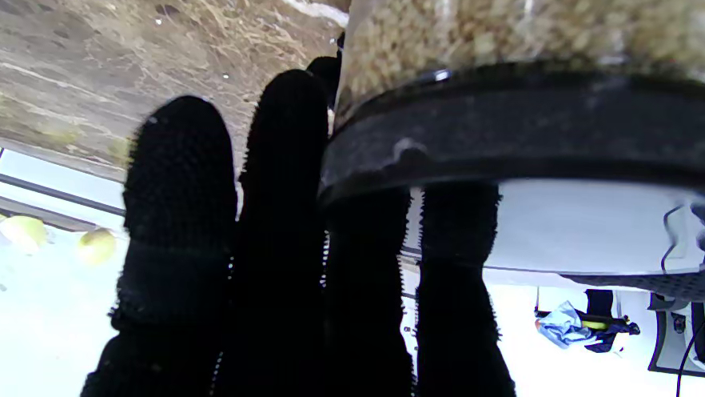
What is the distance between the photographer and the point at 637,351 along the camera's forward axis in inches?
78.68

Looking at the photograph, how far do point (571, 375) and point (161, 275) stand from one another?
232.0 centimetres

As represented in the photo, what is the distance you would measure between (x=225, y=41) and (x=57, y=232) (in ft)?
1.476

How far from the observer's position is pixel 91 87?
26.2 centimetres

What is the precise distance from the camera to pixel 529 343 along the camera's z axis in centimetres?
203.8

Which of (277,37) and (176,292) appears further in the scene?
(277,37)

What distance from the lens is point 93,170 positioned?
447 millimetres

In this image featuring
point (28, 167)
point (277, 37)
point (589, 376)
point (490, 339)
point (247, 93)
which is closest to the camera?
point (490, 339)

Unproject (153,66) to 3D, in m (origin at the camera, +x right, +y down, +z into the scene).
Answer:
(-0.104, -0.069, 0.228)

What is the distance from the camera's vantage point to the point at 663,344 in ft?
6.529

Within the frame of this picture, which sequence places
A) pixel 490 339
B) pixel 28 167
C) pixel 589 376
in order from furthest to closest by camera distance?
pixel 589 376
pixel 28 167
pixel 490 339

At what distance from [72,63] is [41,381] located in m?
0.434

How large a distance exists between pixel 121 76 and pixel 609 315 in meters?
2.314

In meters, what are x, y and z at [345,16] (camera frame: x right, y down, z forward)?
(-0.003, -0.072, 0.170)

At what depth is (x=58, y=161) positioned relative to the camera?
16.97 inches

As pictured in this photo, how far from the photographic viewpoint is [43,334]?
508mm

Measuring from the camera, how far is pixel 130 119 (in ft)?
1.000

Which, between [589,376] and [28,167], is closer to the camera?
[28,167]

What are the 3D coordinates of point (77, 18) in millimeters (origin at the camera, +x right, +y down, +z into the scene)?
(-123, -81, 194)

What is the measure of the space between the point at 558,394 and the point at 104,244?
2067 millimetres

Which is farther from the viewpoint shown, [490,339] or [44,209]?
[44,209]

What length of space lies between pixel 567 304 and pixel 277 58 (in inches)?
86.87

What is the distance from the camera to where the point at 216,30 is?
0.190 meters
